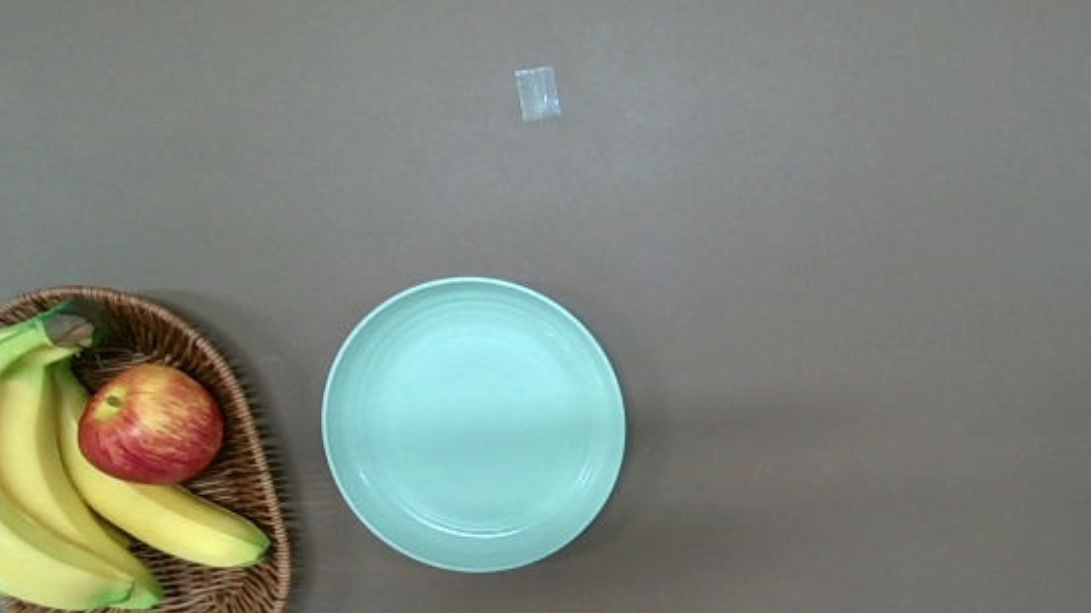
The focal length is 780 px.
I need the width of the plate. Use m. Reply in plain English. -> About 0.198 metres.
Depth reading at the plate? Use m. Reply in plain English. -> The depth is 0.529 metres.
